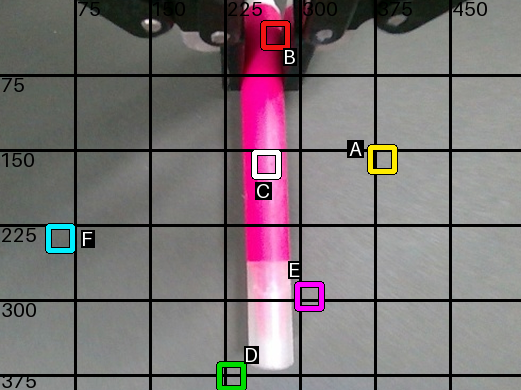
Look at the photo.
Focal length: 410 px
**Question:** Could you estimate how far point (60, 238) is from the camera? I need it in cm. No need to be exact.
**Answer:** 16 cm

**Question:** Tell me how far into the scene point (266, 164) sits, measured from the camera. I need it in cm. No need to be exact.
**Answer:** 14 cm

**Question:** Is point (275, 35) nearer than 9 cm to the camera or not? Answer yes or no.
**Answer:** no

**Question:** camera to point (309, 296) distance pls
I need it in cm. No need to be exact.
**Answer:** 16 cm

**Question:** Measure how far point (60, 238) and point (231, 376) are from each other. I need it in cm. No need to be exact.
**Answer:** 9 cm

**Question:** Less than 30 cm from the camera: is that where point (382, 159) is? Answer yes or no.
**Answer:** yes

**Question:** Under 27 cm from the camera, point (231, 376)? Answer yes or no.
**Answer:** yes

